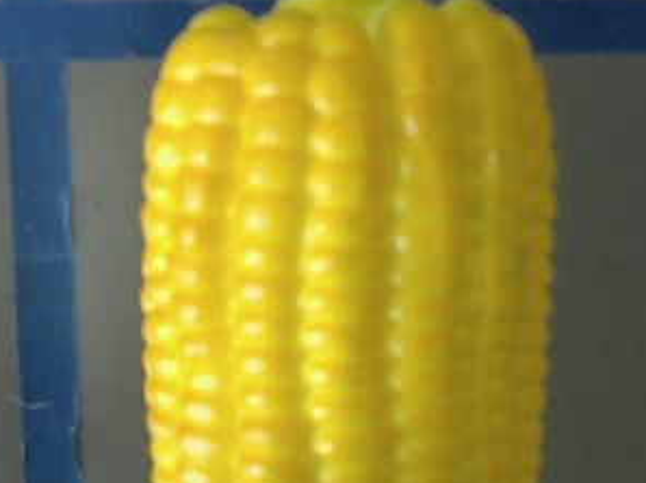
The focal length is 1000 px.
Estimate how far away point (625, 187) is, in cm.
17.9
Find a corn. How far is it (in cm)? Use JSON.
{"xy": [347, 146], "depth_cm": 10.5}
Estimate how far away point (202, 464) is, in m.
0.115
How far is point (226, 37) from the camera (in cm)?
11.1
